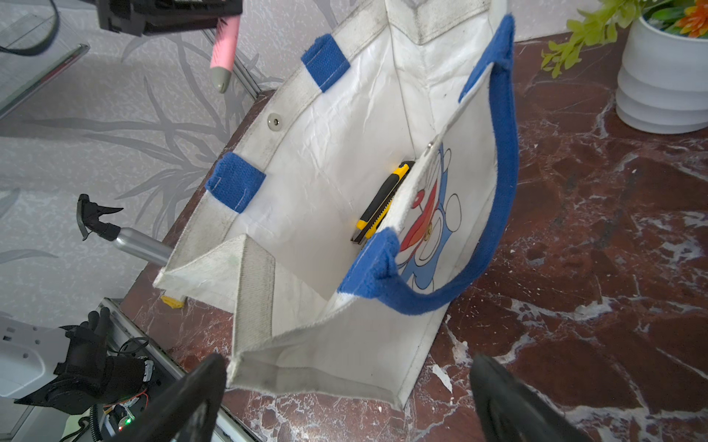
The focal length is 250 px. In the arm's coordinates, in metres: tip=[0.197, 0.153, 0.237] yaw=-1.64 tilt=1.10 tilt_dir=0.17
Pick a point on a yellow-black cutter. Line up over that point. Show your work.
Yellow-black cutter: at (382, 198)
Where the gripper would land: (435, 388)
Error right in the image ≈ -0.027 m
Error up in the image ≈ 0.221 m
Image right, in the arm's axes = (cos(yaw), sin(yaw)) = (cos(-1.64), sin(-1.64)) = (-0.069, -0.998)
Image up, in the arm's axes = (-sin(yaw), cos(yaw)) = (0.998, -0.069)
Move = error right * image right + error up * image up = -0.027 * (-0.069, -0.998) + 0.221 * (0.998, -0.069) = (0.222, 0.012) m
Target = tip + move = (0.197, 0.153) + (0.222, 0.012) = (0.419, 0.165) m
Distance to move = sqrt(0.222^2 + 0.012^2) = 0.222 m
Lined up already (within 0.02 m)? 0.222 >= 0.02, so no
